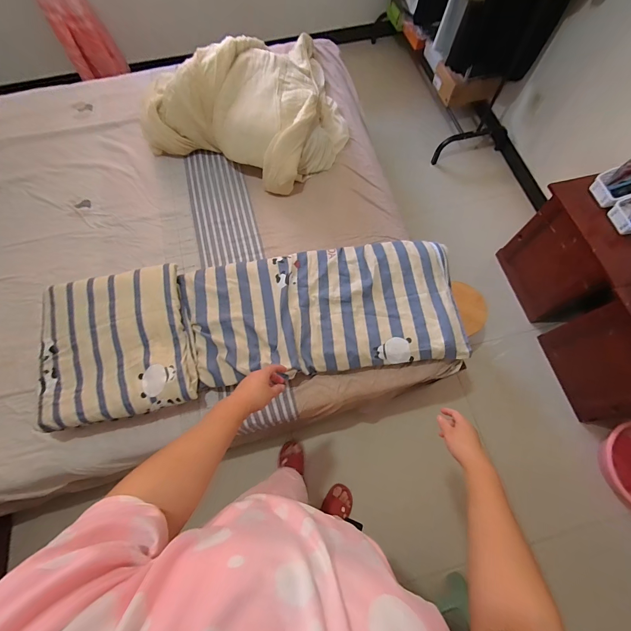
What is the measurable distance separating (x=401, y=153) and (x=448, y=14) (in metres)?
0.724

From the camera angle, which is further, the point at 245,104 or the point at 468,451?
the point at 245,104

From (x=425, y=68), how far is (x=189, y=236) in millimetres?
1734

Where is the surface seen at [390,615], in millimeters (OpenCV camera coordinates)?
(60, 238, 248)

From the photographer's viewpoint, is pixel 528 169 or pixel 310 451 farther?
pixel 528 169

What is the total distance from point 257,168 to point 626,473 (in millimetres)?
1850

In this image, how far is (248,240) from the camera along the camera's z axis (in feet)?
3.947

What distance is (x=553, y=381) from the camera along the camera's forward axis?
4.548 feet

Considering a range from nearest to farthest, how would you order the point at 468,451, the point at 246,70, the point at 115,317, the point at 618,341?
the point at 468,451 < the point at 115,317 < the point at 618,341 < the point at 246,70

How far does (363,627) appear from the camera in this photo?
0.768 feet

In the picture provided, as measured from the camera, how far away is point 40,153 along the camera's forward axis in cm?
129.8

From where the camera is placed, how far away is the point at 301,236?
4.062ft

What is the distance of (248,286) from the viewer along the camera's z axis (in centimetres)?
106.5

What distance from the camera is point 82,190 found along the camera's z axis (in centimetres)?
127.8

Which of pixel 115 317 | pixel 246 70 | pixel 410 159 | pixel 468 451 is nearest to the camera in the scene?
pixel 468 451

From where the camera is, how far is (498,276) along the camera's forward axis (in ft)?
5.106

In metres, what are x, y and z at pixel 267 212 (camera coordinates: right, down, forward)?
(-0.191, -0.408, 1.243)

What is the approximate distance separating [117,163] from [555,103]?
1988 millimetres

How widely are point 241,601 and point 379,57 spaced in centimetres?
278.7

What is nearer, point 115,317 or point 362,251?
point 115,317

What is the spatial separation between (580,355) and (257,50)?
1.771m

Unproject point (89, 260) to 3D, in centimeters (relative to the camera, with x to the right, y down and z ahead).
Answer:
(-79.8, -19.6, 112.2)

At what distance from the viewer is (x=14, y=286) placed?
3.773ft
